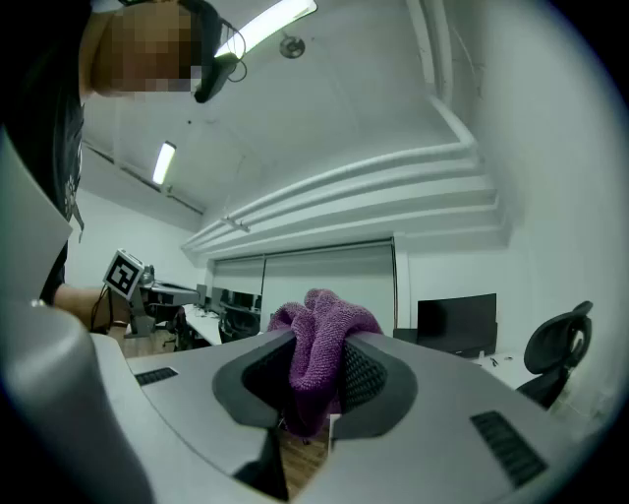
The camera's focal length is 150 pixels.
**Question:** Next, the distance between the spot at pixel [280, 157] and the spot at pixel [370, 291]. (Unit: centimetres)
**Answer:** That's roughly 233.6 centimetres.

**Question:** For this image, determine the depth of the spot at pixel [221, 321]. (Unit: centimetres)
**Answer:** Approximately 74.2 centimetres.

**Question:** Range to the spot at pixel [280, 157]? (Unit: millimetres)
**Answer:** 2141 millimetres, roughly.

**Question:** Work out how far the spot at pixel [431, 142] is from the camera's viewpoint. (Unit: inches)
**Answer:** Estimated at 42.7 inches.

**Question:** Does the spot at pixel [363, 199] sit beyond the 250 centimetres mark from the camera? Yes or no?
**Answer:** No

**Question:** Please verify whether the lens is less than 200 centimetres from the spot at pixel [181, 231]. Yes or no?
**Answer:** No

